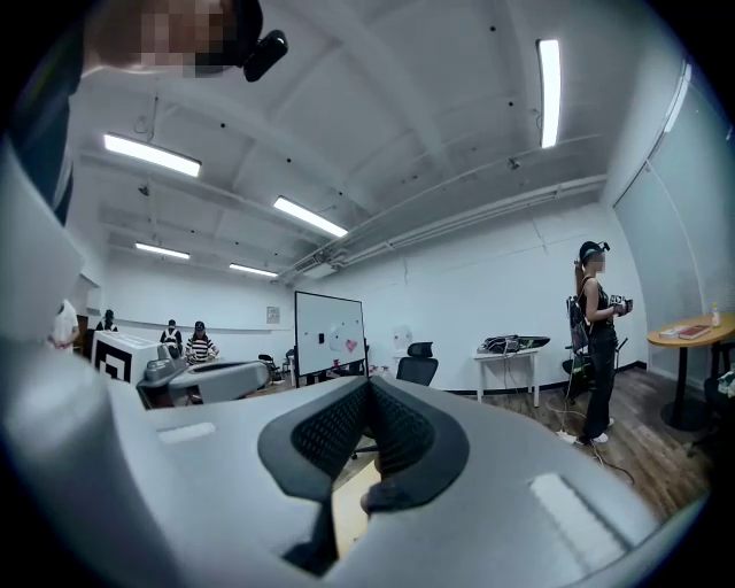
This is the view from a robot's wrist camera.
- Figure out whether the spot at pixel (x=283, y=296) or the spot at pixel (x=349, y=296) is nearer the camera.
- the spot at pixel (x=349, y=296)
- The spot at pixel (x=312, y=362) nearer to the lens than the spot at pixel (x=337, y=306)? Return a boolean.
- true
- Please report the distance between the lens and the spot at pixel (x=286, y=272). Round it. Don't use digits.
- four hundred sixty-two centimetres
- How far does the spot at pixel (x=349, y=296) sit from the spot at pixel (x=312, y=362)? Round it. Don't use digits.
- two hundred forty-three centimetres
- Check whether the distance from the camera to the spot at pixel (x=397, y=324) is below 100 centimetres. Return a boolean.
- false
- So how far away from us is the spot at pixel (x=428, y=286) in this picture? Round it. Don't use digits.
- two hundred ninety-one centimetres
